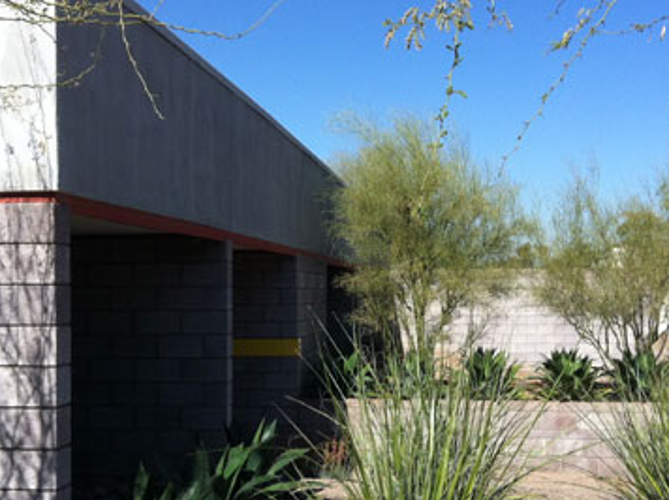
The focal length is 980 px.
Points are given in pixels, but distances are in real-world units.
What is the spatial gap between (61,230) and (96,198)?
468 millimetres

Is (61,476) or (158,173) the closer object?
(61,476)

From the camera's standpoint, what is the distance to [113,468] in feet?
30.7

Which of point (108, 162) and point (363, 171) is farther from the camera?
point (363, 171)

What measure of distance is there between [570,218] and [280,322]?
615 cm

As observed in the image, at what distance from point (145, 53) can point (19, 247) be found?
207 centimetres

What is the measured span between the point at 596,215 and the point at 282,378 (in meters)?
6.45

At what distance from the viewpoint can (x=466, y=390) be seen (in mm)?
5809

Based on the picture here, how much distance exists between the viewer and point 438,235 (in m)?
15.7

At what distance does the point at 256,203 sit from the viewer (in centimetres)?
1070

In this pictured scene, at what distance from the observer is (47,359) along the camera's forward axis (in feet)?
19.3

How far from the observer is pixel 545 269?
16419mm

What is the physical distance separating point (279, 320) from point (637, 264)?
19.4 ft

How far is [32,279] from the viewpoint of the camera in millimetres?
5888

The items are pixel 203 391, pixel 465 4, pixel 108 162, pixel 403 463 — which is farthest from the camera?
pixel 203 391

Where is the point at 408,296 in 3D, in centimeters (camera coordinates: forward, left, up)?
(1609, -122, -76)

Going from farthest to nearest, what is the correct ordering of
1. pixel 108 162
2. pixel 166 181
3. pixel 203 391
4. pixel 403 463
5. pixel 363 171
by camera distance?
pixel 363 171
pixel 203 391
pixel 166 181
pixel 108 162
pixel 403 463

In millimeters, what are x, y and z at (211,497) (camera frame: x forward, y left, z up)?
(6572, 837, -1680)

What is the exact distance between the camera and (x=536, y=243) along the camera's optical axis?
16642 mm

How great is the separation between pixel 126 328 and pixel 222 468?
2750 millimetres

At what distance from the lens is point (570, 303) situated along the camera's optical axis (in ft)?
52.7

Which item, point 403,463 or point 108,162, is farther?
point 108,162

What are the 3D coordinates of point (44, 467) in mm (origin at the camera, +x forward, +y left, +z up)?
(5830, 1756, -1312)
